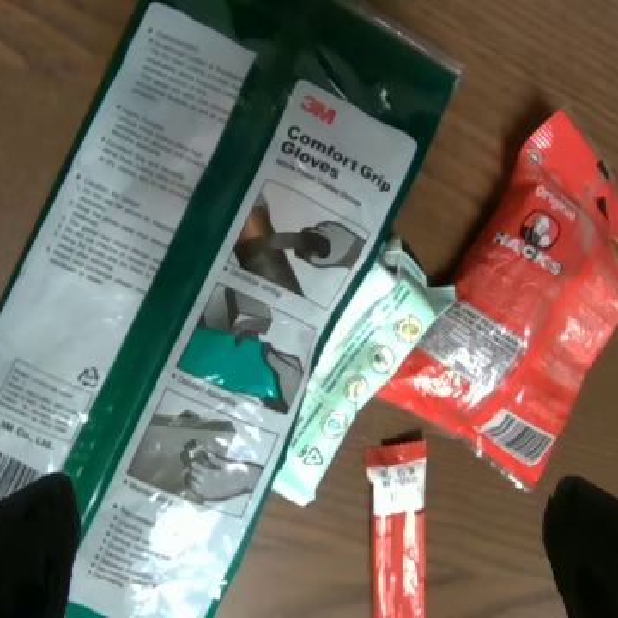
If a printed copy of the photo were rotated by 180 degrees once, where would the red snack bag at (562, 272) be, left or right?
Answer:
left
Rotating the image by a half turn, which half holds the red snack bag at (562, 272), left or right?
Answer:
left
